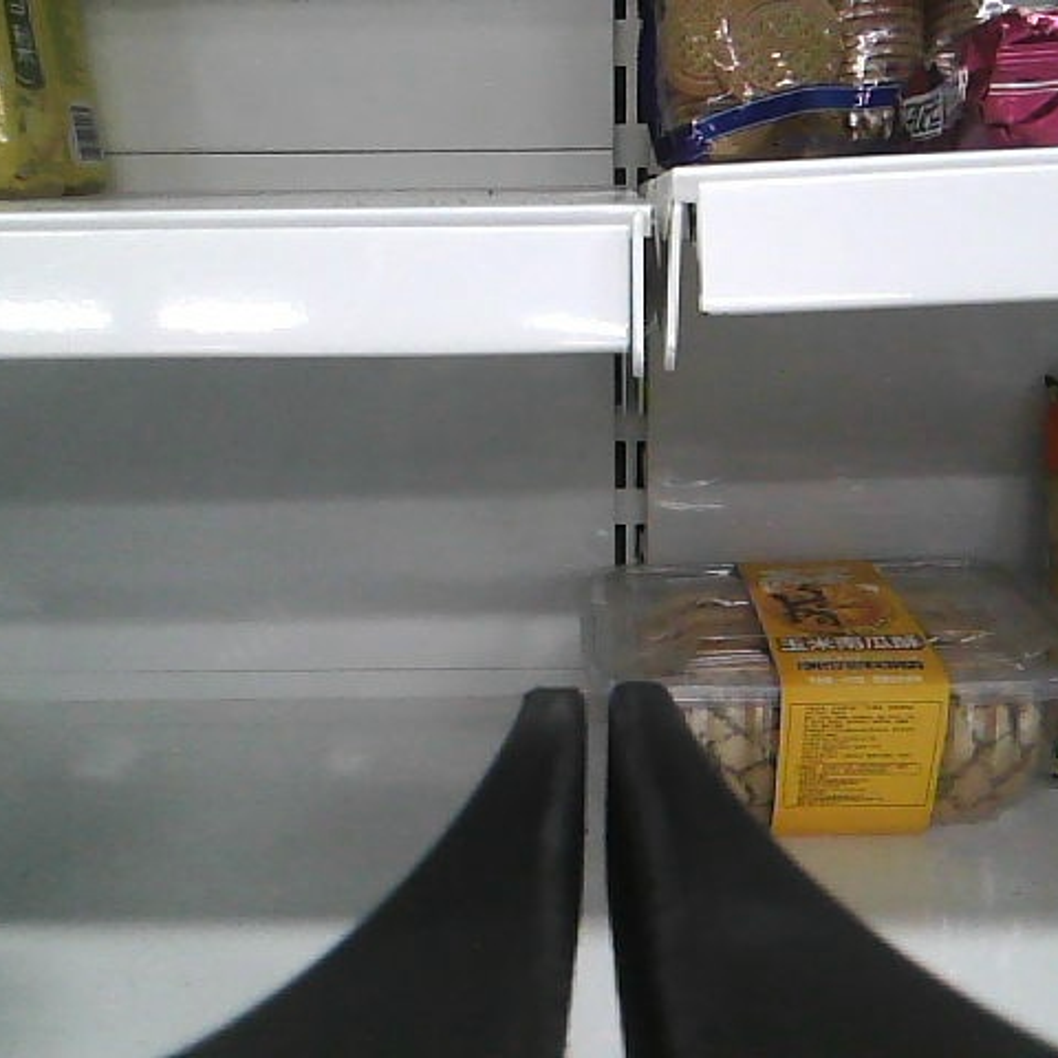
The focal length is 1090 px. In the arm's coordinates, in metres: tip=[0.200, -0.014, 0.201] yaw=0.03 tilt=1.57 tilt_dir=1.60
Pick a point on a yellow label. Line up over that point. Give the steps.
Yellow label: pixel (862, 673)
Going straight down, the gripper lands: below the picture
Gap right in the picture ≈ 0.119 m
Gap up in the picture ≈ 0.316 m
Picture right, in the arm's axes = (cos(yaw), sin(yaw)) = (cos(0.03), sin(0.03)) = (1.000, 0.030)
Picture up, in the arm's axes = (-sin(yaw), cos(yaw)) = (-0.030, 1.000)
Move = gap right × picture right + gap up × picture up = 0.119 × (1.000, 0.030) + 0.316 × (-0.030, 1.000) = (0.110, 0.320) m
Target = tip + move = (0.200, -0.014) + (0.110, 0.320) = (0.310, 0.306) m
Distance to move = √(0.110² + 0.320²) = 0.338 m
Lined up before the move (within 0.02 m)? 0.338 ≥ 0.02, so no
